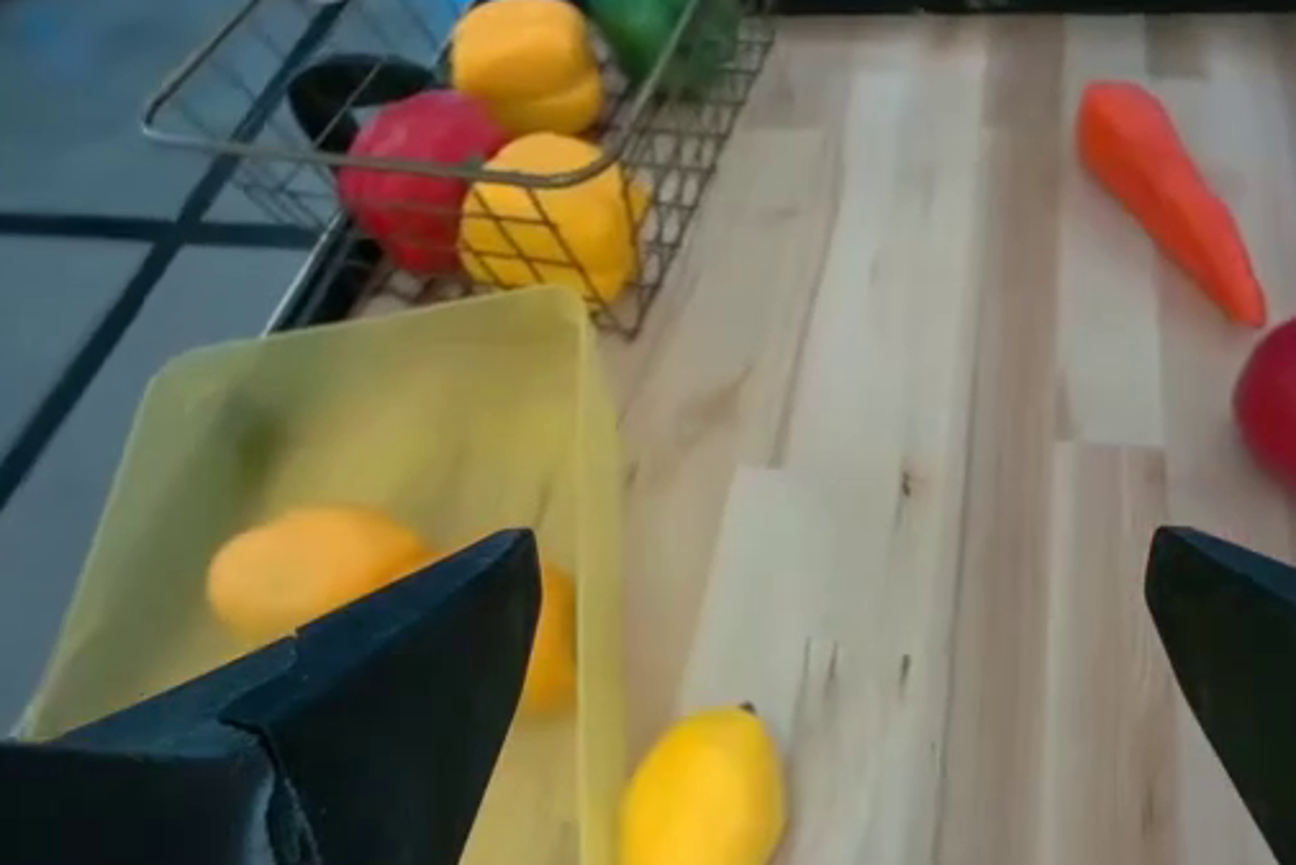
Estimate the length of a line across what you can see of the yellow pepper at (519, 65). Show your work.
Actual size ≈ 7.5 cm
Opposite edges: (452, 65), (596, 65)
Size in the image = 596 − 452 = 144 px
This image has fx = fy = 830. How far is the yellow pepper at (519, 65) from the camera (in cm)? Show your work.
Depth = focal length × actual size / size in the image = 830 × 7.5 / 144 = 43.2 cm
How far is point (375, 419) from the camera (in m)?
0.390
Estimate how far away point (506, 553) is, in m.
0.097
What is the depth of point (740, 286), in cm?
41.5
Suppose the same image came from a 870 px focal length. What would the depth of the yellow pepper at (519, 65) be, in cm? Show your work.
Depth = focal length × actual size / size in the image = 870 × 7.5 / 144 = 45.3 cm
